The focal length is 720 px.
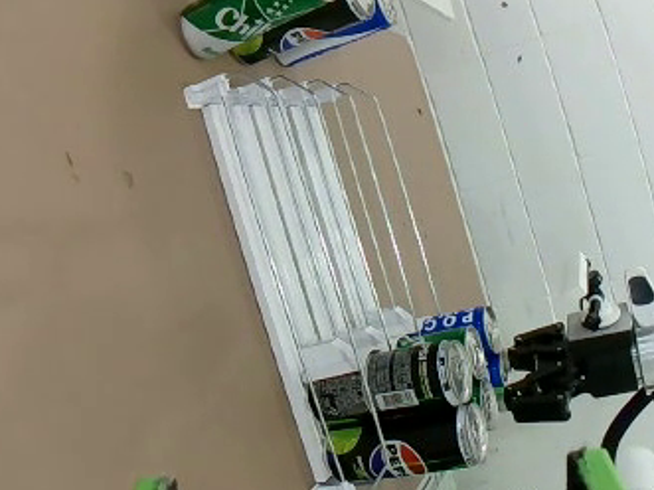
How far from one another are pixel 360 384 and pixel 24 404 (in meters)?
0.290

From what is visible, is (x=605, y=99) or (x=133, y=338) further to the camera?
(x=605, y=99)

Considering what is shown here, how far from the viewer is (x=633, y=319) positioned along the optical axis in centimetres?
65.8

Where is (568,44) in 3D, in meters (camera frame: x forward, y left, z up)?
(1.564, -0.556, 0.473)

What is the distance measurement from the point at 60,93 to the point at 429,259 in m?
0.668

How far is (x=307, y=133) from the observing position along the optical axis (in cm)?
74.8

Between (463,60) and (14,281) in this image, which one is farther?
(463,60)

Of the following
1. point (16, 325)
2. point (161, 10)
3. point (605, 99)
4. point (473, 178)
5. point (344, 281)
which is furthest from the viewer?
point (473, 178)

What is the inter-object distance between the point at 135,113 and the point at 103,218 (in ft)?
0.313

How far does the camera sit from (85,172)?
17.93 inches

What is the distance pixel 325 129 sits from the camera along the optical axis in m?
0.791

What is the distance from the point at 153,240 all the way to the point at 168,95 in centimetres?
12.7

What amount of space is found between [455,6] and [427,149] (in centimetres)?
69.5

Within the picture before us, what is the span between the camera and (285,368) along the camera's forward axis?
60.6cm

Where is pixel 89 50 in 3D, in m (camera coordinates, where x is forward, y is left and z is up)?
(0.482, 0.171, 0.138)

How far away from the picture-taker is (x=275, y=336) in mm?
604

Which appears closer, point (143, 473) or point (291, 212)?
point (143, 473)

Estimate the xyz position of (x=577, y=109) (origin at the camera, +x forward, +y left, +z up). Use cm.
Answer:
(158.7, -58.3, 32.1)

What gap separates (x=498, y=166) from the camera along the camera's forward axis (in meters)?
1.693

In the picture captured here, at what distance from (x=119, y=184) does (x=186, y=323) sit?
0.365ft

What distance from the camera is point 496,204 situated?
1.713 meters

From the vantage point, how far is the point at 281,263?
2.107 ft

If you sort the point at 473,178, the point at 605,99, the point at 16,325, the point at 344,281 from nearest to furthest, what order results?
the point at 16,325 → the point at 344,281 → the point at 605,99 → the point at 473,178
